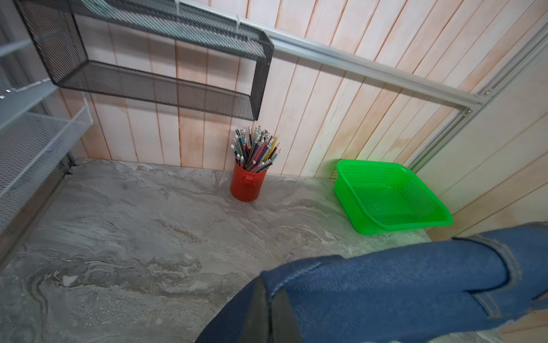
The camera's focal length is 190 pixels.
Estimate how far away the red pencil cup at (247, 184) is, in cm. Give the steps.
Actual size ≈ 8.3 cm
Edges: (232, 179), (260, 188)
Size in the image = sqrt((260 - 232)^2 + (188 - 179)^2) = 29 px
Depth = focal length * actual size / size in the image = 190 * 8.3 / 29 = 54.4 cm
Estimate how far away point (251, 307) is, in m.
0.073
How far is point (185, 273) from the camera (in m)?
0.406
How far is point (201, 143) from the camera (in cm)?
58.2
